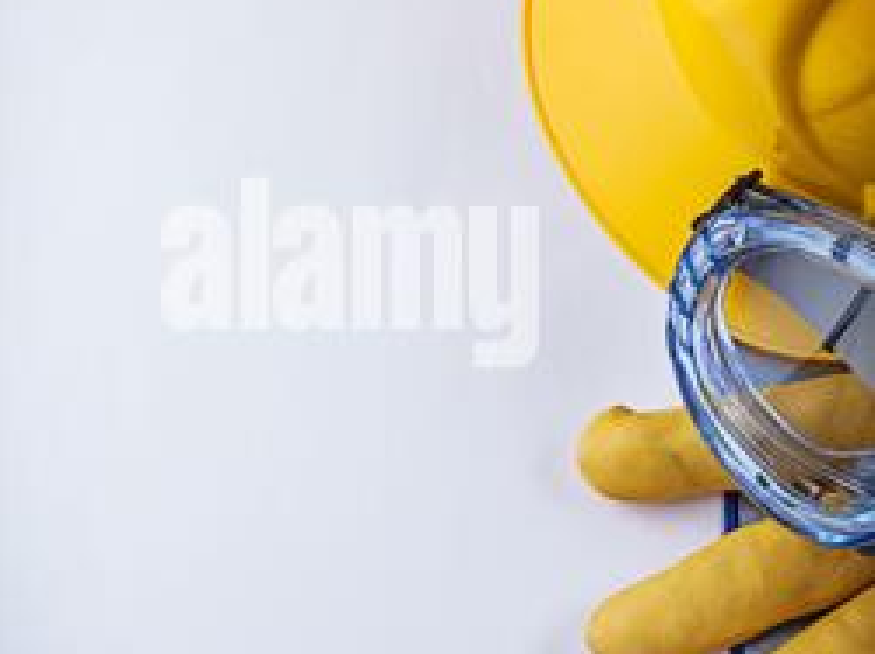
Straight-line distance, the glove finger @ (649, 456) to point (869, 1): twenty-two centimetres.
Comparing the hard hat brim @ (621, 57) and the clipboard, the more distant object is the clipboard.
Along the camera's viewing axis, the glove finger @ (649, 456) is seventy-nine centimetres out.
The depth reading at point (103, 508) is eighty-one centimetres.
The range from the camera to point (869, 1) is sixty centimetres.
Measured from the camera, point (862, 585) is eighty centimetres away.
